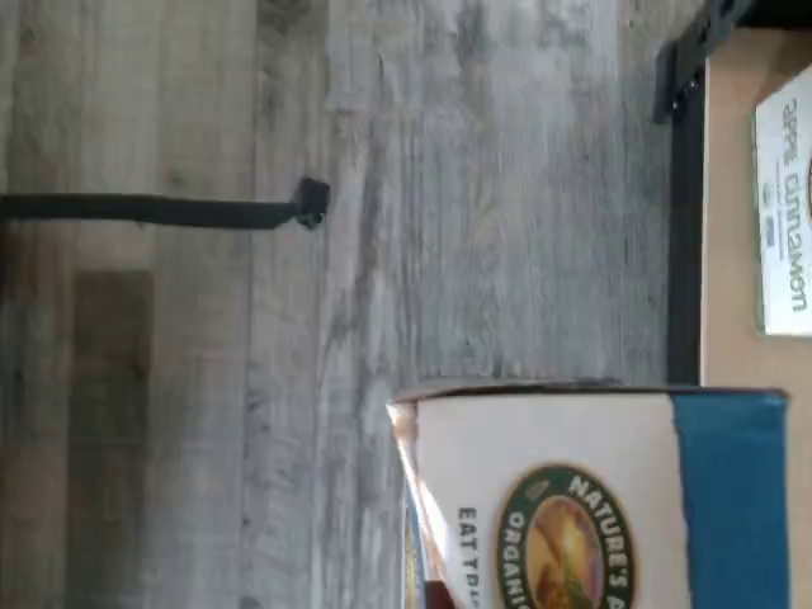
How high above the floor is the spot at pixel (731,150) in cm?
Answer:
8.1 centimetres
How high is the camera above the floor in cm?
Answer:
51.3 centimetres
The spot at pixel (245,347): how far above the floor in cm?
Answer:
0.0 centimetres
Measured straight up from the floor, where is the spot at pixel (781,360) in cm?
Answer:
7.7 centimetres
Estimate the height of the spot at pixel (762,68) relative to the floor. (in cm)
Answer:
8.1 centimetres
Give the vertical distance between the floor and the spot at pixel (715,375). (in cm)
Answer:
7.6 centimetres
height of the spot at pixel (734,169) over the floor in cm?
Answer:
8.0 centimetres
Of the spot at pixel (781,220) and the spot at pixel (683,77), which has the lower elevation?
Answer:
the spot at pixel (683,77)
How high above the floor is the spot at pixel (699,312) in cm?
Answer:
7.2 centimetres
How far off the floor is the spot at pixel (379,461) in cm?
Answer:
0.0 centimetres
